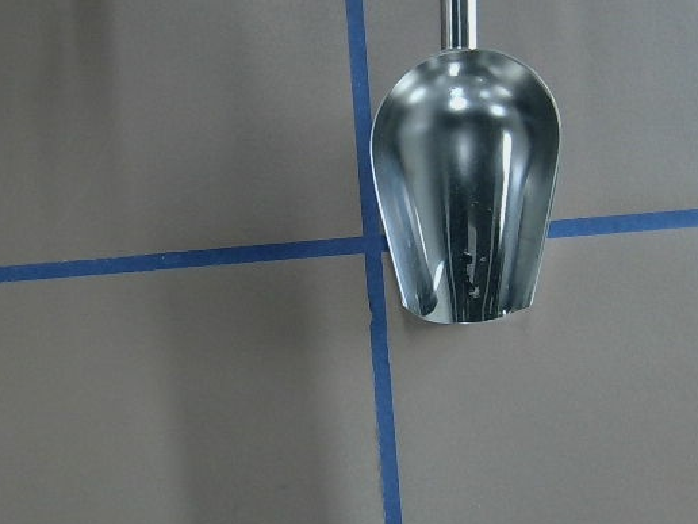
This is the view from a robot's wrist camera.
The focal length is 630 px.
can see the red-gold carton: N
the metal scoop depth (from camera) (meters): 0.329
